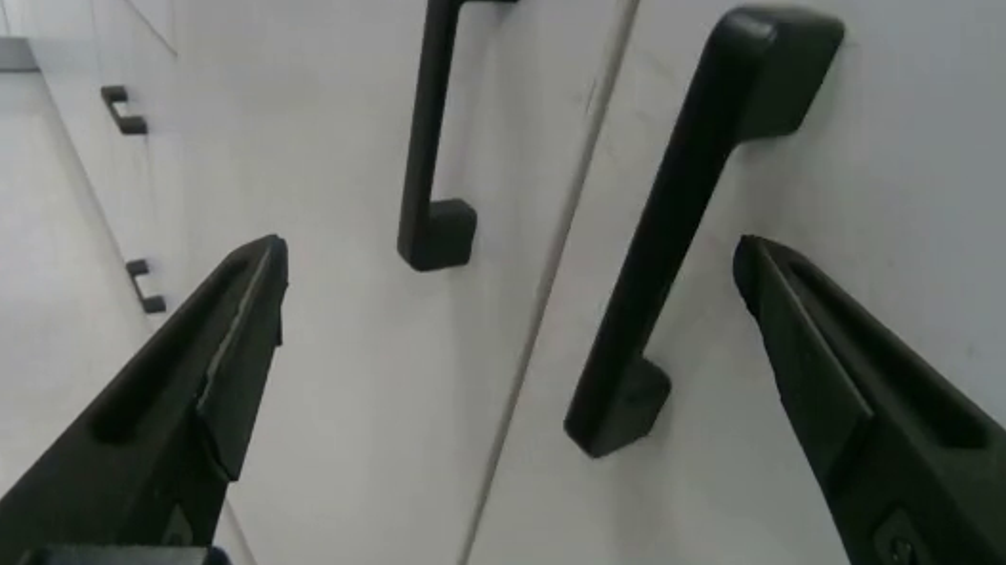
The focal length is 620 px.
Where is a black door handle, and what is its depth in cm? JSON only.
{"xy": [770, 46], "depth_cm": 10.5}
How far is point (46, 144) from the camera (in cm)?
141.3
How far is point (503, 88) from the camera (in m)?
0.191
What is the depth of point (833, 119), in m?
0.120
